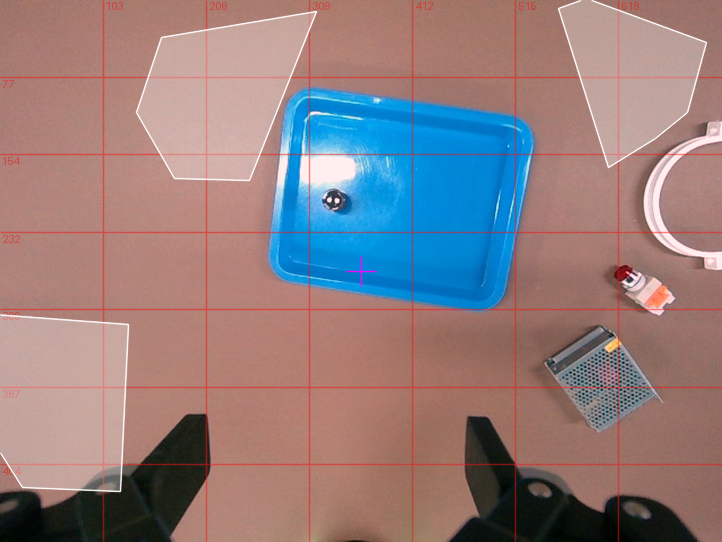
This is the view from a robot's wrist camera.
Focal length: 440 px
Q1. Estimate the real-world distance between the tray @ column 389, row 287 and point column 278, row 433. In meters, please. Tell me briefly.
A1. Just about 0.294 m.

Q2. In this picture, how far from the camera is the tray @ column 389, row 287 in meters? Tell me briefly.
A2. Maybe 0.617 m.

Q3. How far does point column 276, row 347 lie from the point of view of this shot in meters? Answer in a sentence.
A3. The camera is 0.662 m from point column 276, row 347.

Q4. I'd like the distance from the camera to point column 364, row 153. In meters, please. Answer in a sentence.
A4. I'd say 0.612 m.

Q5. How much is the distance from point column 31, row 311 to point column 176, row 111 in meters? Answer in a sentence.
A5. They're about 0.385 m apart.

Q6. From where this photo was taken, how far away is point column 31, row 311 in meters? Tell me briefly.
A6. Somewhere near 0.671 m.

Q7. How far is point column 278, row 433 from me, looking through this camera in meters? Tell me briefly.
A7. About 0.684 m from the camera.

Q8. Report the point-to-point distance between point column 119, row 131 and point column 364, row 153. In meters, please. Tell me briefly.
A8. Straight line: 0.356 m.

